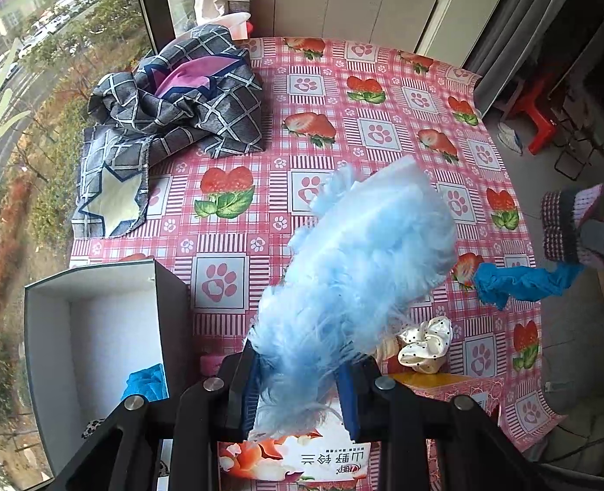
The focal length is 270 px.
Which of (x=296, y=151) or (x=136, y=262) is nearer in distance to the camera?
(x=136, y=262)

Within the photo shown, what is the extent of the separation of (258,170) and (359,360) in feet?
1.085

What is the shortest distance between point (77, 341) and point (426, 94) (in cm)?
78.2

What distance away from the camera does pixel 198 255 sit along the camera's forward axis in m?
0.320

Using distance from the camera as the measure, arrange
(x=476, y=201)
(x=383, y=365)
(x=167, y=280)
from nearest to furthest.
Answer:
(x=167, y=280)
(x=383, y=365)
(x=476, y=201)

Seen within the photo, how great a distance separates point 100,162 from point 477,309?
0.623 m

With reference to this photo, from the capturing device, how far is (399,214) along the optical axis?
0.274 ft

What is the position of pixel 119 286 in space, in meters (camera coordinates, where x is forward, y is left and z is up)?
(0.264, 0.218, -0.044)

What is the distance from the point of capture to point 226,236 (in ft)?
1.092

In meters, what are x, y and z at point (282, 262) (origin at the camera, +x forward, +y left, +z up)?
(0.327, 0.023, -0.021)

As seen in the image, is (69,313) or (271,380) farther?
(69,313)

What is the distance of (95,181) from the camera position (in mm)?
295

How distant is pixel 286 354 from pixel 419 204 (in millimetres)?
68

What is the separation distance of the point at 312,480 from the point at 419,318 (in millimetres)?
236

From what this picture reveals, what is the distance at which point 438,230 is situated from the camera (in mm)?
83

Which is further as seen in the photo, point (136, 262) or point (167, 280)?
point (167, 280)

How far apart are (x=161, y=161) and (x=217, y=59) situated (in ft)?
0.647

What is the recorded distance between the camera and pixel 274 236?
0.339m

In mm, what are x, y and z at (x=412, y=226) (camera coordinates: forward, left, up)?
(84, -37, 7)

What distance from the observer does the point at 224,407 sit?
0.223ft

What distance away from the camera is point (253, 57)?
463 millimetres

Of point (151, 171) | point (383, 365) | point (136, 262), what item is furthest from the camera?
point (151, 171)

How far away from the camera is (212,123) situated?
340 mm
